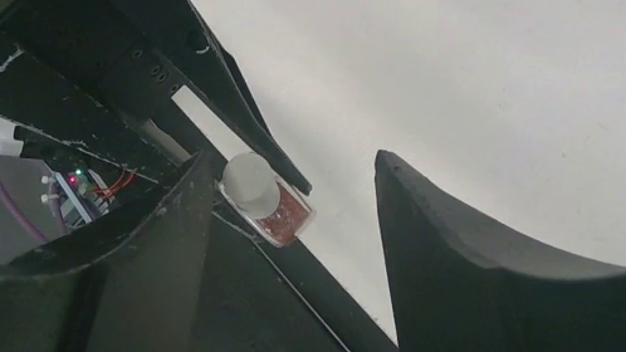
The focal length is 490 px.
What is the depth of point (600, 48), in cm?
45.8
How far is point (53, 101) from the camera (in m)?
0.15
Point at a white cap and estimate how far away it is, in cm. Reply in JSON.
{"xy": [250, 182], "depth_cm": 17.9}
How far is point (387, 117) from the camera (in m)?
0.49
